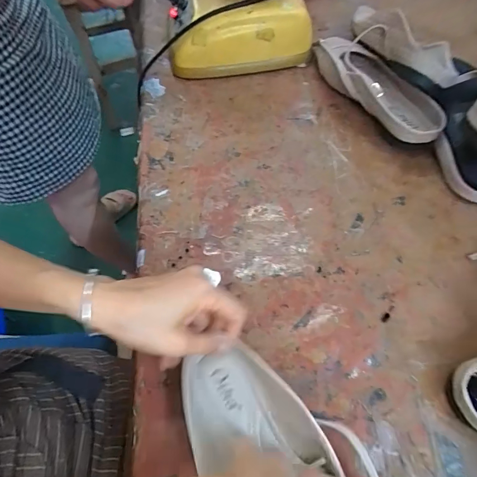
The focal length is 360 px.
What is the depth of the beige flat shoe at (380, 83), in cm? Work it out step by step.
Edges: (316, 42), (437, 137)
Real size across the line of sight ≈ 21.0 cm
Apparent size = √((437 − 316)² + (137 − 42)²) = 154 px
Distance = focal length × real size / apparent size = 360 × 21.0 / 154 = 49.1 cm
